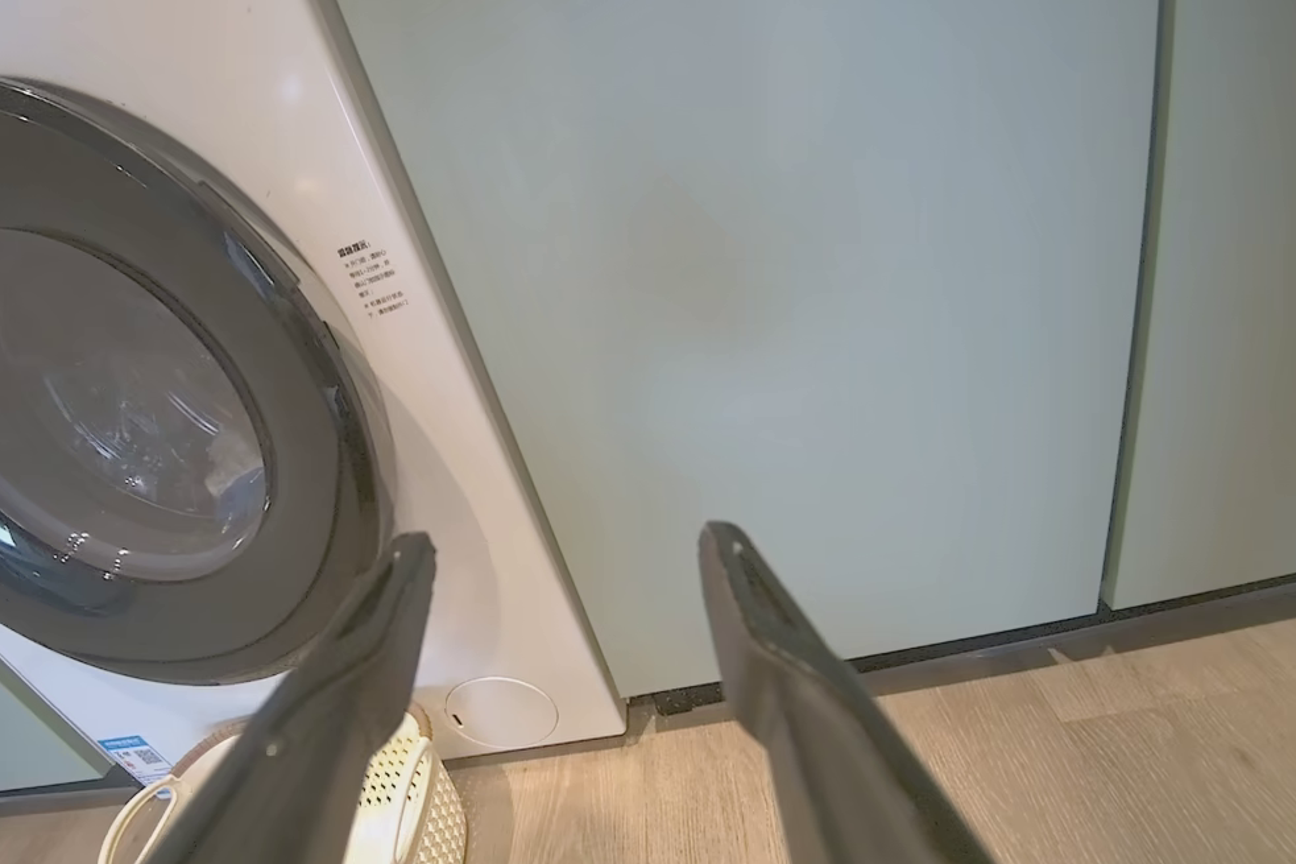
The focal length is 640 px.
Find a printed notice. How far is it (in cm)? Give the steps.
Pixel: (369, 269)
Opposite edges: (358, 241), (388, 313)
Span in pixels = √((388 - 358)² + (313 - 241)²) = 78 px
Real span ≈ 4.6 cm
Distance from the camera = focal length · real span / span in pixels = 640 · 4.6 / 78 = 37.7 cm
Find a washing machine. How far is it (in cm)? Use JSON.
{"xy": [100, 348], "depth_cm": 45.0}
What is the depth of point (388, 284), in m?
0.399
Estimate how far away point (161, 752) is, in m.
0.701
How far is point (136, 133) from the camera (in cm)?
35.5
